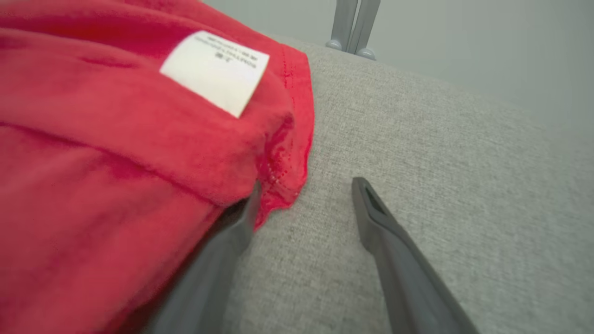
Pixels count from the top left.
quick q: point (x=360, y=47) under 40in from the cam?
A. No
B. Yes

B

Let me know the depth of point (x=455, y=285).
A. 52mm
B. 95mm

B

